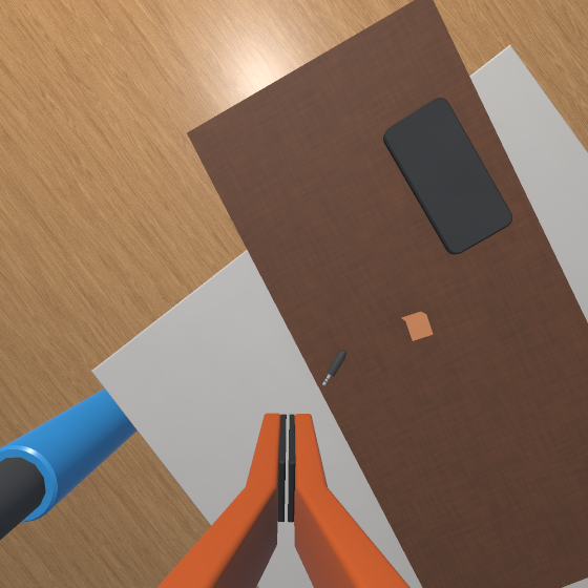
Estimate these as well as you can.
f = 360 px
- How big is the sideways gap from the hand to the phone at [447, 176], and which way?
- 15.3 centimeters right
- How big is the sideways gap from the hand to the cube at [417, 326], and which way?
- 12.4 centimeters right
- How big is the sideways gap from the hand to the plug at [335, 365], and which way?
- 4.7 centimeters right
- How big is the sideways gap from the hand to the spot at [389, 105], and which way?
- 9.8 centimeters right
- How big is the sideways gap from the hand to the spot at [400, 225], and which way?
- 11.2 centimeters right
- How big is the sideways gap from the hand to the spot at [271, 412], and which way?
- 2.1 centimeters left
